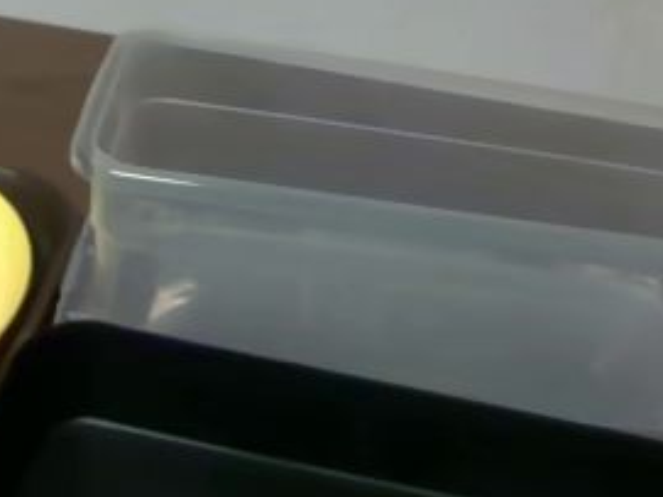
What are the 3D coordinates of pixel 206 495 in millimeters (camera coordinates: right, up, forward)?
(-44, -86, 286)

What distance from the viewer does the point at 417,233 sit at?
276 mm

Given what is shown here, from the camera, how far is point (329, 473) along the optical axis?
30.6 centimetres

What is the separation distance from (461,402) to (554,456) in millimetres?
41

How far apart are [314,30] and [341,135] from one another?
237 mm

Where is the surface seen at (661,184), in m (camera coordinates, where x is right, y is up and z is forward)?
(0.164, 0.033, 0.409)

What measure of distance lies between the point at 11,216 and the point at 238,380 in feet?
0.461

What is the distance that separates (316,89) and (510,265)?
13.5cm

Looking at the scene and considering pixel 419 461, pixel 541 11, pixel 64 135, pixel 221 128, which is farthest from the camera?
pixel 541 11

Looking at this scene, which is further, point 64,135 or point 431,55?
point 431,55

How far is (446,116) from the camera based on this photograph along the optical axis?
0.386 metres

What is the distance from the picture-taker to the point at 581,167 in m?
0.402

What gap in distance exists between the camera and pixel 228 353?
11.24 inches

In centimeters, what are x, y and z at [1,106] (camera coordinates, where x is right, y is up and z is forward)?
(-20.4, 8.7, 46.9)

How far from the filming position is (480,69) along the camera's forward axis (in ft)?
2.021

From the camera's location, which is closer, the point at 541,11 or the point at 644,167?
the point at 644,167

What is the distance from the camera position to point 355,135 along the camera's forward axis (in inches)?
15.04

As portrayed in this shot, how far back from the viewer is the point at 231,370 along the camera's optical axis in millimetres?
288

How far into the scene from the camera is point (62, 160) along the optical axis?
1.432 feet

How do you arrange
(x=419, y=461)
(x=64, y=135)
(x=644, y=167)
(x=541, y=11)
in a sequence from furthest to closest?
(x=541, y=11)
(x=64, y=135)
(x=644, y=167)
(x=419, y=461)

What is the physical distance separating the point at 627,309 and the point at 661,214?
5.11 inches

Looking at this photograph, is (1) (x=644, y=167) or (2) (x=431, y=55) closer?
(1) (x=644, y=167)
